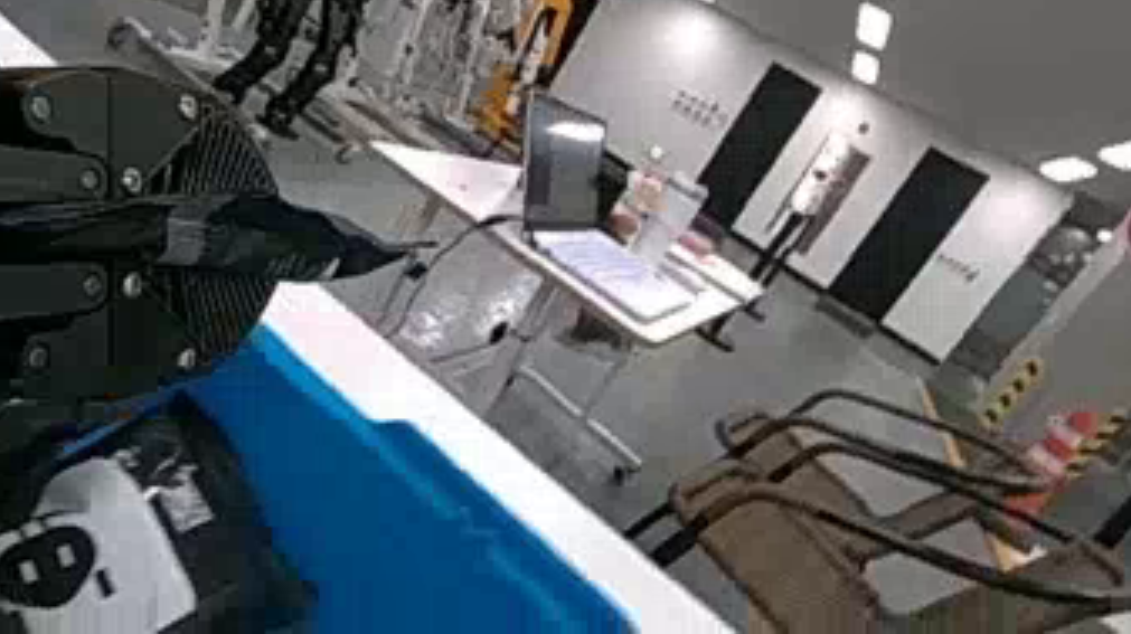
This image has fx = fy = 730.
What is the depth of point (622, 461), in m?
2.207
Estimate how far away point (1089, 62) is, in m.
4.864
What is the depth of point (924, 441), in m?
5.303
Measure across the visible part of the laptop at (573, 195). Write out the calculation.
Actual size ≈ 38.0 cm
Endpoints: (528, 106), (638, 321)
Size in the image = √((638 - 528)² + (321 - 106)²) = 242 px
